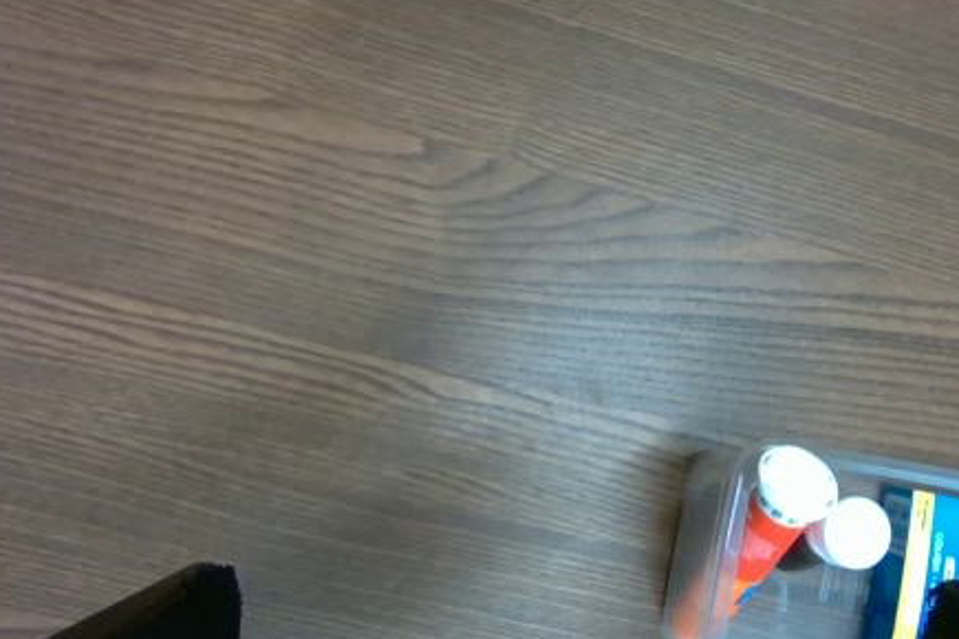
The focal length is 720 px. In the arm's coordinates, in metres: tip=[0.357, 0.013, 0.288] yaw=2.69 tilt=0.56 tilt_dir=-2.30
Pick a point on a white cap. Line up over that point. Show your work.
White cap: pixel (847, 538)
Where the gripper would land: (480, 458)
Error right in the picture ≈ 0.146 m
Error up in the picture ≈ -0.025 m
Picture right, in the arm's axes = (cos(yaw), sin(yaw)) = (cos(2.69), sin(2.69)) = (-0.900, 0.436)
Picture up, in the arm's axes = (-sin(yaw), cos(yaw)) = (-0.436, -0.900)
Move = error right · picture right + error up · picture up = 0.146 · (-0.900, 0.436) + (-0.025) · (-0.436, -0.900) = (-0.120, 0.086) m
Target = tip + move = (0.357, 0.013) + (-0.120, 0.086) = (0.237, 0.099) m
Length of the move = √((-0.120)² + 0.086²) = 0.148 m
Lined up to begin with (within 0.02 m)? 0.148 ≥ 0.02, so no
